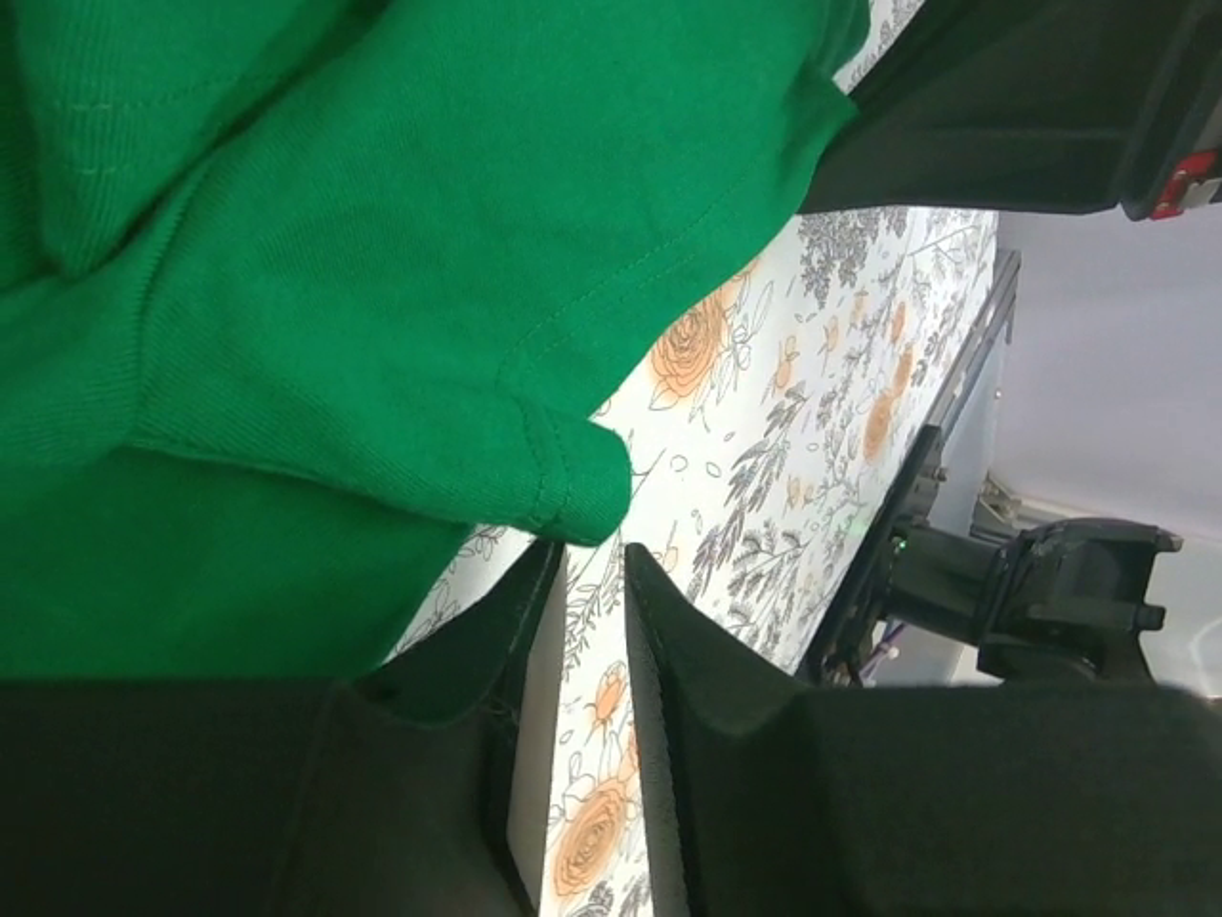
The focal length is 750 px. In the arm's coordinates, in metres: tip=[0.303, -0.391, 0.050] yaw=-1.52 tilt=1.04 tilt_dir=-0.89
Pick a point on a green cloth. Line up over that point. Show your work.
Green cloth: pixel (340, 256)
Spot straight below the gripper: (471, 516)
Gap right in the image ≈ -0.041 m
Gap up in the image ≈ 0.059 m
Image right, in the arm's axes = (cos(yaw), sin(yaw)) = (cos(-1.52), sin(-1.52)) = (0.051, -0.999)
Image up, in the arm's axes = (-sin(yaw), cos(yaw)) = (0.999, 0.051)
Move = gap right × image right + gap up × image up = -0.041 × (0.051, -0.999) + 0.059 × (0.999, 0.051) = (0.057, 0.044) m
Goal = tip + move = (0.303, -0.391) + (0.057, 0.044) = (0.360, -0.347) m
Distance to move = √(0.057² + 0.044²) = 0.072 m
Already lined up (within 0.02 m)? 0.072 ≥ 0.02, so no
